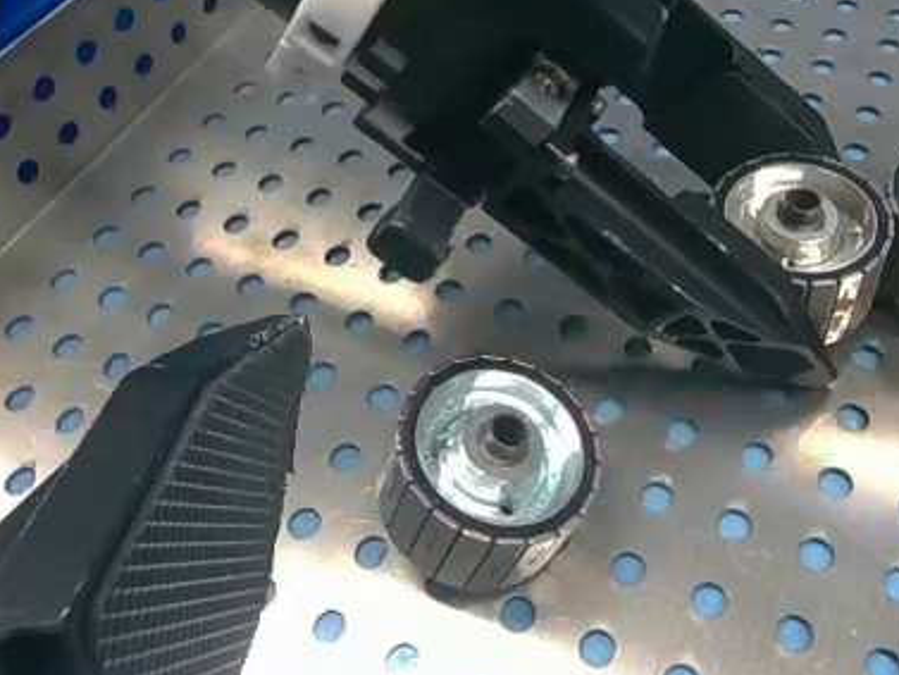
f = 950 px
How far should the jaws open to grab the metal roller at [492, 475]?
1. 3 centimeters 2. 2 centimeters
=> 1
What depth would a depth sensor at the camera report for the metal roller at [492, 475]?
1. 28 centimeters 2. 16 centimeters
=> 2
